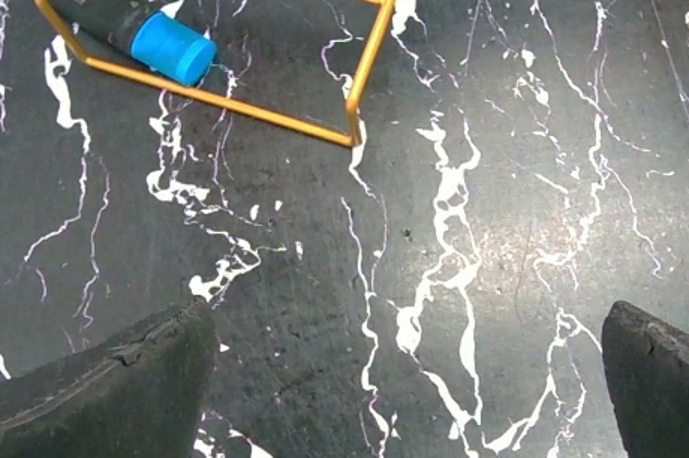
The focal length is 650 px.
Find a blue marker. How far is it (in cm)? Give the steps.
Pixel: (117, 17)
Edges: (118, 48), (144, 2)
Size in pixels = sqrt((144 - 118)**2 + (48 - 2)**2) = 53 px
True size ~ 2.6 cm
Distance from the camera = focal length * true size / size in pixels = 650 * 2.6 / 53 = 31.9 cm
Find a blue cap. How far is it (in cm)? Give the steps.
Pixel: (170, 47)
Edges: (140, 30), (207, 69)
Size in pixels = sqrt((207 - 140)**2 + (69 - 30)**2) = 78 px
True size ~ 3.6 cm
Distance from the camera = focal length * true size / size in pixels = 650 * 3.6 / 78 = 30.0 cm
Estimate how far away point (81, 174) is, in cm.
31.4
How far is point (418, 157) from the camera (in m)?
0.313
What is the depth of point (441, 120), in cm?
31.7
